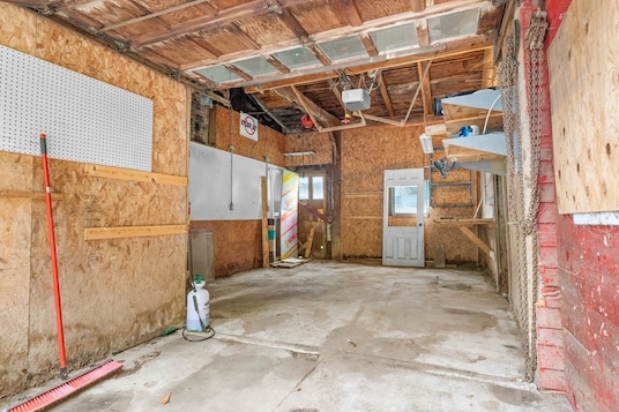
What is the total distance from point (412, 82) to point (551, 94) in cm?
398

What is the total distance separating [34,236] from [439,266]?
6294 millimetres

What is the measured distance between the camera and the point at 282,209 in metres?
7.35

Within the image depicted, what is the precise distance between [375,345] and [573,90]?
6.90 feet

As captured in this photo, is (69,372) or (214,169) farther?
(214,169)

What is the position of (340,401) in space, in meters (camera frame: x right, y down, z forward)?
(0.17, 1.09, 1.82)

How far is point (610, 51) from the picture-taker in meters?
1.08

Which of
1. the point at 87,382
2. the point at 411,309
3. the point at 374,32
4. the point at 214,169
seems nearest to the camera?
the point at 87,382

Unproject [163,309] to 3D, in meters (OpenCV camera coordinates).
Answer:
(-1.29, 0.92, 2.88)

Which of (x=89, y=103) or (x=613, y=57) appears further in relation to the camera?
(x=89, y=103)

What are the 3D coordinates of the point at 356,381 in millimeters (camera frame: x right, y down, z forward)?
(294, 1097, 2033)

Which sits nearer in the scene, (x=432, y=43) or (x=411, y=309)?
(x=432, y=43)

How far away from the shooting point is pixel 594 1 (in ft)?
3.90

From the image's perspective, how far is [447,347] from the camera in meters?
2.51

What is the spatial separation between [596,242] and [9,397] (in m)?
3.10

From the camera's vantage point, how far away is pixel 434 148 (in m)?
5.78

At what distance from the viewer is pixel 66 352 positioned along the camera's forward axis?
212 cm

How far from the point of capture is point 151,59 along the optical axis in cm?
272

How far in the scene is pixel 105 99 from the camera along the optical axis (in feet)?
7.84

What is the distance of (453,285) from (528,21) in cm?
374

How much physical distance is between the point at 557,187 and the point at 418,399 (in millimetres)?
1402

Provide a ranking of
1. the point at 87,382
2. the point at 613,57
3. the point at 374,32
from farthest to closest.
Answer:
1. the point at 374,32
2. the point at 87,382
3. the point at 613,57

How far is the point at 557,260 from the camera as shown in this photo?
6.02ft
